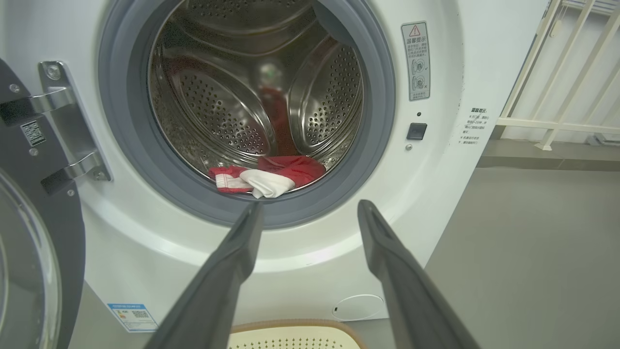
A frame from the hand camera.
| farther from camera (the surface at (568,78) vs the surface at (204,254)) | the surface at (568,78) |
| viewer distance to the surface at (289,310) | 19.1 inches |
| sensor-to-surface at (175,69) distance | 22.8 inches |
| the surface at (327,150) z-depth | 27.7 inches |
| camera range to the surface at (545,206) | 41.2 inches |
